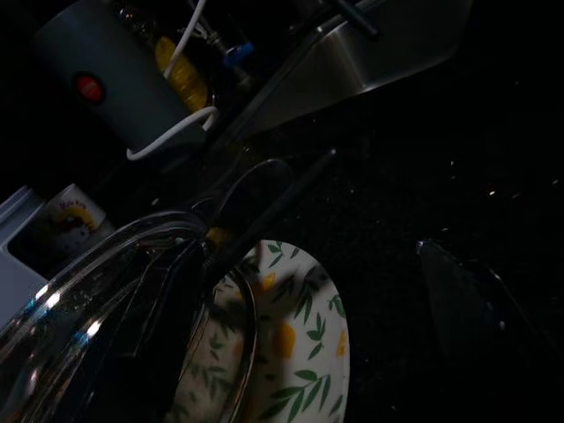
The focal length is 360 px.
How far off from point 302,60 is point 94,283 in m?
0.658

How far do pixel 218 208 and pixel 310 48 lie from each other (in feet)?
2.327

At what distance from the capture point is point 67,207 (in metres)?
0.444

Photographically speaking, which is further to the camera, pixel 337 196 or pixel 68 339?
pixel 337 196

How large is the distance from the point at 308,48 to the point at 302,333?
72.0 cm

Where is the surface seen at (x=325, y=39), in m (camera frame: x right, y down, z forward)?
(0.092, -0.361, 0.781)

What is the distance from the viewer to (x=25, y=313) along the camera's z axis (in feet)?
0.670

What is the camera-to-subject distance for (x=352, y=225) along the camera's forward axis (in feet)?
0.708

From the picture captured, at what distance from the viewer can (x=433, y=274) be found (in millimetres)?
99

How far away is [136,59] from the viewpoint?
506 millimetres

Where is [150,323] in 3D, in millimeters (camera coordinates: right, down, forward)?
(-27, 24, 71)

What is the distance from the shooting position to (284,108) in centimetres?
68.8

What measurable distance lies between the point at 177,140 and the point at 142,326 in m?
0.491

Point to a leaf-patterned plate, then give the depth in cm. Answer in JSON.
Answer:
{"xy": [299, 352], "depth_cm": 16.7}

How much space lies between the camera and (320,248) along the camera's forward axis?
0.217 metres

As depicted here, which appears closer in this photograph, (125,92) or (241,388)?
(241,388)

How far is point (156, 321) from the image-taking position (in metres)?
0.072

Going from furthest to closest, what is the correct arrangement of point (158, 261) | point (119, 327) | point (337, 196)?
point (337, 196) → point (158, 261) → point (119, 327)
